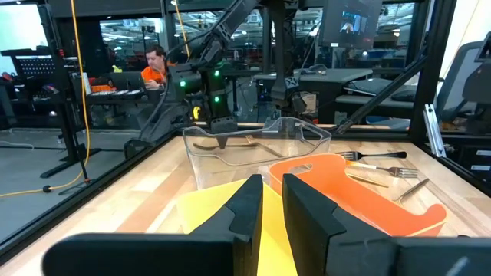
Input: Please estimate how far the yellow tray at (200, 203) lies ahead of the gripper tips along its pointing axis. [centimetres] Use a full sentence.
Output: The yellow tray at (200, 203) lies ahead of the gripper tips, along the gripper axis, by 20.9 centimetres.
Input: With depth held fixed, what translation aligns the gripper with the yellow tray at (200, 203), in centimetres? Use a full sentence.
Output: Lining up the fingers on the yellow tray at (200, 203) means moving them 7.9 centimetres to the left and 15.2 centimetres down.
